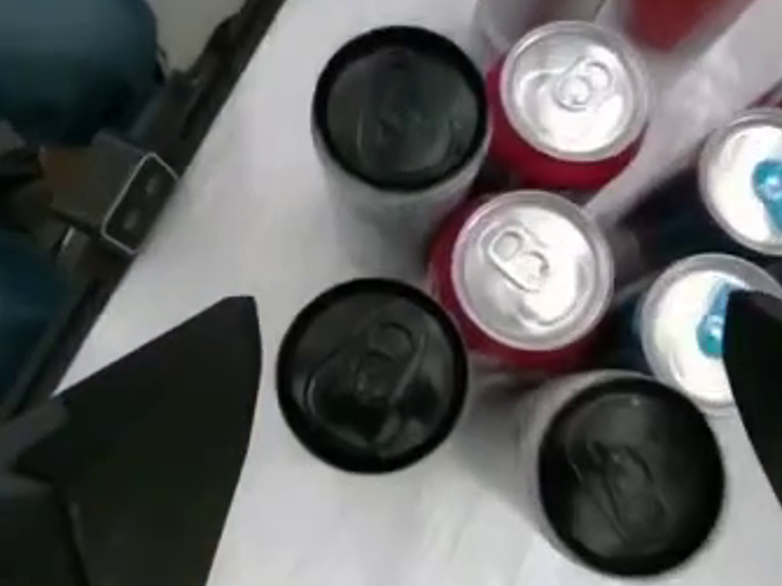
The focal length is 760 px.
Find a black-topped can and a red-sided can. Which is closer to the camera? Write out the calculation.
Black-topped can: pixel (372, 363), depth ≈ 21.7 cm
Red-sided can: pixel (524, 262), depth ≈ 25.5 cm
Depths: 21.7 < 25.5
Closer: black-topped can
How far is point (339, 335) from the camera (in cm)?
21.7
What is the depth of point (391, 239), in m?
0.272
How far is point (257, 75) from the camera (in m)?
0.398
